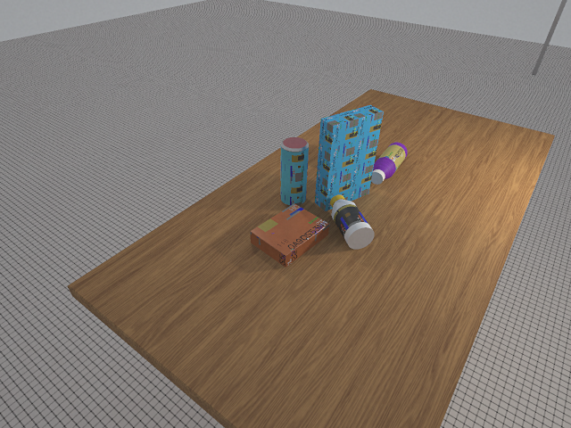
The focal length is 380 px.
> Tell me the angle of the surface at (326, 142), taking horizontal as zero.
Approximately 90°
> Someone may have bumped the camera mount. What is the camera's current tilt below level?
Approximately 39°
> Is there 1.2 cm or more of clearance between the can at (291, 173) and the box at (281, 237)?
Yes
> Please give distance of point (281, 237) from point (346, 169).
Approximately 19.1 cm
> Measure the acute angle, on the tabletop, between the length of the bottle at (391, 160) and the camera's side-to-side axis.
Approximately 58°
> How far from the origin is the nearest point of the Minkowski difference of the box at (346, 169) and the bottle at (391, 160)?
Approximately 2.2 cm
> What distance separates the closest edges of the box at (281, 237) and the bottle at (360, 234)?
Approximately 1.5 cm
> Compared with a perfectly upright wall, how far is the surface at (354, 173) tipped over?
Approximately 0°
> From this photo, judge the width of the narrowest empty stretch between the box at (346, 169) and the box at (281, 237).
Approximately 5.0 cm
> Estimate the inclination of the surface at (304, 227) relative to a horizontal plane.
Approximately 0°
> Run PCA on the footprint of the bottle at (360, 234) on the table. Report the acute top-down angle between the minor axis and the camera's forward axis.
Approximately 75°
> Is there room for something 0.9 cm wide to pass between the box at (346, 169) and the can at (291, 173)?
Yes
